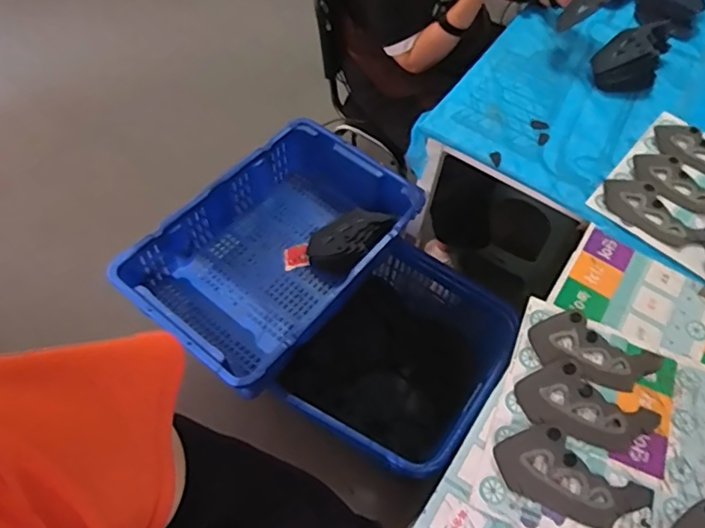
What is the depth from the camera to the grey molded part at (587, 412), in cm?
91.1
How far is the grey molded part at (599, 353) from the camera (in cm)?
97.4
